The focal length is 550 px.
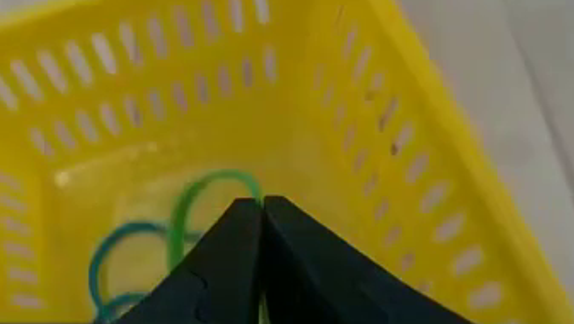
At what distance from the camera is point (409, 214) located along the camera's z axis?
0.427 ft

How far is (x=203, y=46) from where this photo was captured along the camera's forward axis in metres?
0.144

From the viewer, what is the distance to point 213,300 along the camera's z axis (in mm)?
67

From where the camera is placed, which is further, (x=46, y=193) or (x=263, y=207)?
(x=46, y=193)

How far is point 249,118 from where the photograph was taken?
6.54 inches

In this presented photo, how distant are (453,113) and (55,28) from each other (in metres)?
0.090

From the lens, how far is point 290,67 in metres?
0.161

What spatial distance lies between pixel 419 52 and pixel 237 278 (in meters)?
0.064

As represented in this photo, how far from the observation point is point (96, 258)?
0.490 ft

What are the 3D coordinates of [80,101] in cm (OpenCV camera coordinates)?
(-5.6, -1.6, 14.4)

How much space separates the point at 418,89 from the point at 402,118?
1.0cm

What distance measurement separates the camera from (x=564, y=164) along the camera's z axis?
0.165 m

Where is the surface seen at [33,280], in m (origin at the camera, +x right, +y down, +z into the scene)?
(-0.066, 0.031, 0.138)

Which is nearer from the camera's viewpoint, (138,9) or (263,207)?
(263,207)

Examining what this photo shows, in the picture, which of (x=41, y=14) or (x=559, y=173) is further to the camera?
(x=559, y=173)

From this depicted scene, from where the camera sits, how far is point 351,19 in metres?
0.129

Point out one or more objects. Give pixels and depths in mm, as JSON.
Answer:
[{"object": "yellow slotted bin", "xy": [7, 106], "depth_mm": 135}]

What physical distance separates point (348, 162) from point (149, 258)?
0.061 meters
